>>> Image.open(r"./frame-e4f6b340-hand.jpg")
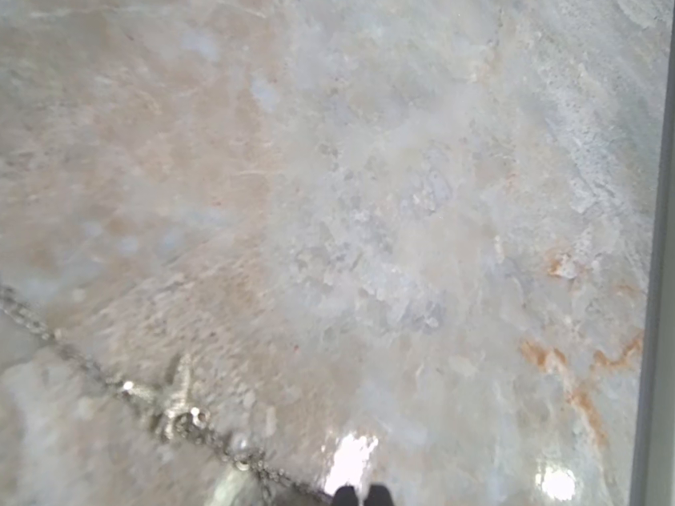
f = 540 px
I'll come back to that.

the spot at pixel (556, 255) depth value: 16.1 centimeters.
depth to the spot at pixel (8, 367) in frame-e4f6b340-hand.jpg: 9.0 centimeters.
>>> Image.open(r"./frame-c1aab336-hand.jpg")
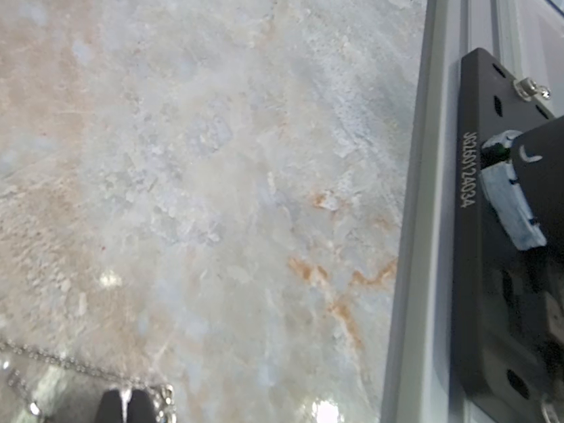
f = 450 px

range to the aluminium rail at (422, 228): 21.3 centimeters.
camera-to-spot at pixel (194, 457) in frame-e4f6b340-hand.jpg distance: 9.8 centimeters.
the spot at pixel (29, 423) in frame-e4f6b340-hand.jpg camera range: 8.9 centimeters.
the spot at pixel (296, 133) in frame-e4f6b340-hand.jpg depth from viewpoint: 13.1 centimeters.
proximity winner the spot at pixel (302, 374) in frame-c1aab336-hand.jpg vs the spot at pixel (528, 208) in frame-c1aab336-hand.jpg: The spot at pixel (302, 374) in frame-c1aab336-hand.jpg.
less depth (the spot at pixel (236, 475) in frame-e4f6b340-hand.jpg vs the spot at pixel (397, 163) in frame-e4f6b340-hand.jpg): The spot at pixel (236, 475) in frame-e4f6b340-hand.jpg.
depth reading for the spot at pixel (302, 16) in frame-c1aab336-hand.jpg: 21.5 centimeters.
